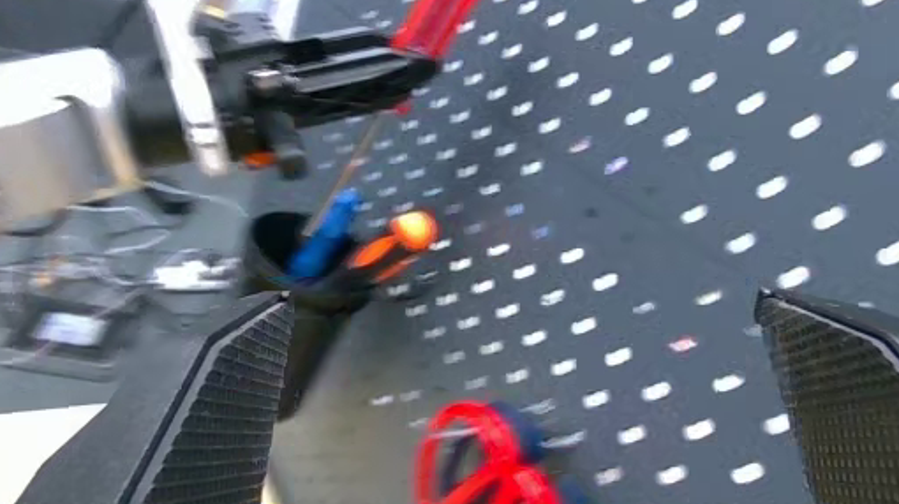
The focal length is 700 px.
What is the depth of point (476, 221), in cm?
36.0
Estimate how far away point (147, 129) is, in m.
0.284
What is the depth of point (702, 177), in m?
0.252
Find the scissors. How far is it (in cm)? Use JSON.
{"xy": [508, 503], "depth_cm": 28.7}
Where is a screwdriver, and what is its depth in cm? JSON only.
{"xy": [411, 231], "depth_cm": 36.7}
